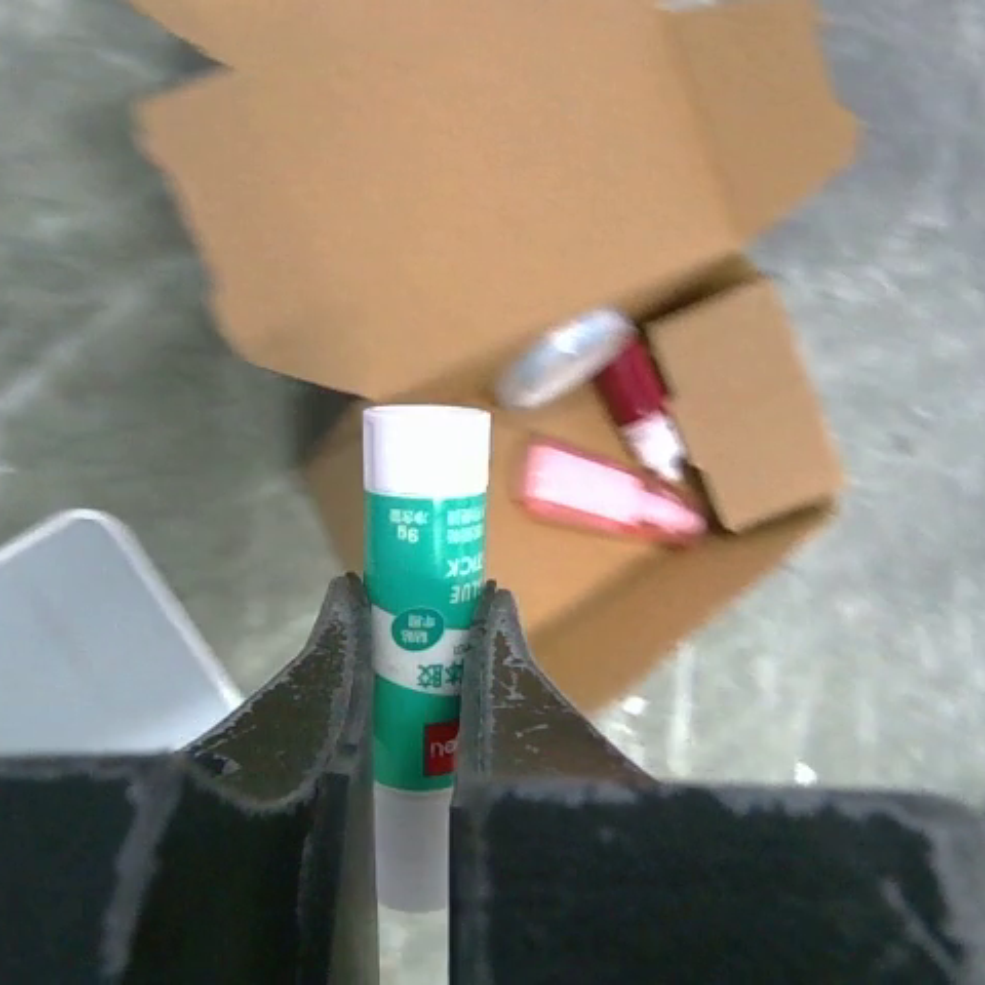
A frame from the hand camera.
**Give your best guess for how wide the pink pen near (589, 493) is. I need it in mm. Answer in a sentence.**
The real width of the pink pen near (589, 493) is roughly 25 mm.

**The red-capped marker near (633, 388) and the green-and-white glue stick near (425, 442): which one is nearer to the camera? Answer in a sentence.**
The nearer to the camera, of the red-capped marker near (633, 388) and the green-and-white glue stick near (425, 442), is the green-and-white glue stick.

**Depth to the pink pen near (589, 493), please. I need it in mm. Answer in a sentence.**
Looking through the camera, the pink pen near (589, 493) is about 312 mm away.

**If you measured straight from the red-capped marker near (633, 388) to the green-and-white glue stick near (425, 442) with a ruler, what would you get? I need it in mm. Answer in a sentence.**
The real-world distance between the red-capped marker near (633, 388) and the green-and-white glue stick near (425, 442) is approximately 212 mm.

